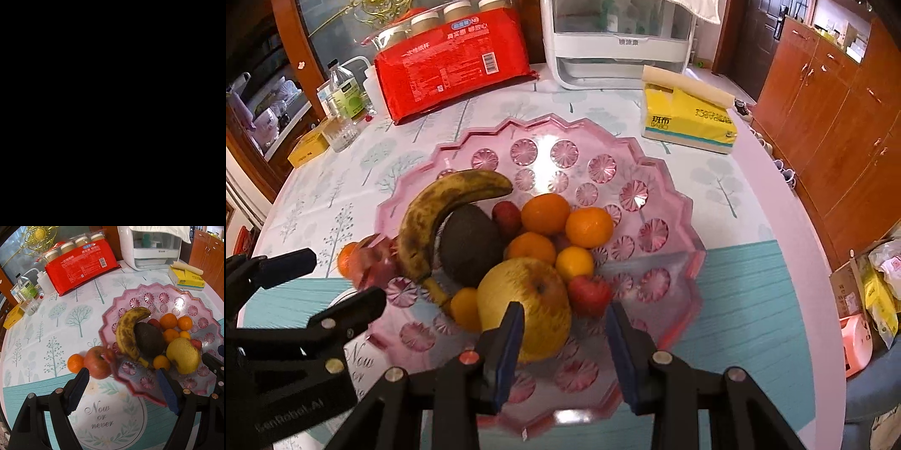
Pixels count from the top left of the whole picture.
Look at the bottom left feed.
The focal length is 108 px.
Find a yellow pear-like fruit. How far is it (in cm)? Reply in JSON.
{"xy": [183, 357], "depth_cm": 15.7}
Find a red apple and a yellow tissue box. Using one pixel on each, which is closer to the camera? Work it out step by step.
Red apple: pixel (96, 363), depth ≈ 18.6 cm
Yellow tissue box: pixel (187, 277), depth ≈ 28.2 cm
Compare the depths: 18.6 < 28.2
Answer: red apple
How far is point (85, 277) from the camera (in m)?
0.352
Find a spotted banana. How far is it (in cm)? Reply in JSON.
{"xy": [126, 331], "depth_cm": 19.4}
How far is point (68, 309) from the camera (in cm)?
33.0
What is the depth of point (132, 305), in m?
0.248
